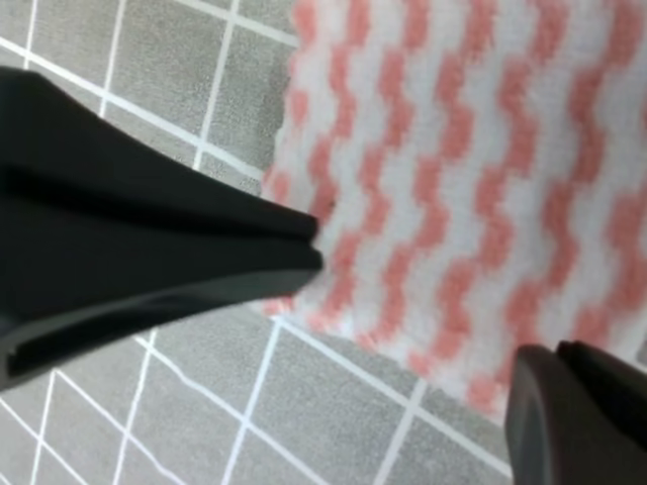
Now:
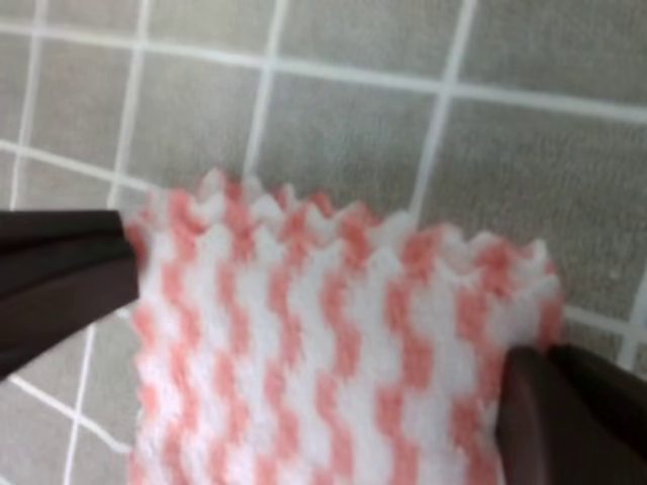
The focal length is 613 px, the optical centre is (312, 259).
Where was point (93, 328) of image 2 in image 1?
[226, 46]
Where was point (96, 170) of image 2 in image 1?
out of view
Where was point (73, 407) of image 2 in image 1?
[197, 132]
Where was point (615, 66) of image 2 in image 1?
out of view
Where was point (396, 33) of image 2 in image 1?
out of view
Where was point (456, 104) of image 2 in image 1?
out of view
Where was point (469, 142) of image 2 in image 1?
out of view
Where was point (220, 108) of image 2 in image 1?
out of view
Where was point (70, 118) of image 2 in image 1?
out of view
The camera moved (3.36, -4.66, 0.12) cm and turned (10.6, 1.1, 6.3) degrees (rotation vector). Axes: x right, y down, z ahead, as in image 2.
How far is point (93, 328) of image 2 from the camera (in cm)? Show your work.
Same point in image 1: (226, 46)
Lens distortion: small
Without the rotation = (226, 46) rotated by (-10.6, -1.1, -6.3) degrees = (202, 177)
Parallax in y = 177 - 328 = -151 px
Pixels from centre = 177 - 259 = -82 px
Depth = (focal length * move down - pixels from centre * move ahead) / parallax = (613 * (-4.66) - (-82) * 0.12) / (-151) = (-2856.58 - (-9.84)) / (-151) = -2846.74 / (-151) = 18.9 cm
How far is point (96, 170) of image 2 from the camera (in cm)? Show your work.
Same point in image 1: out of view, so can't triangulate
Estimated depth: about 18.4 cm
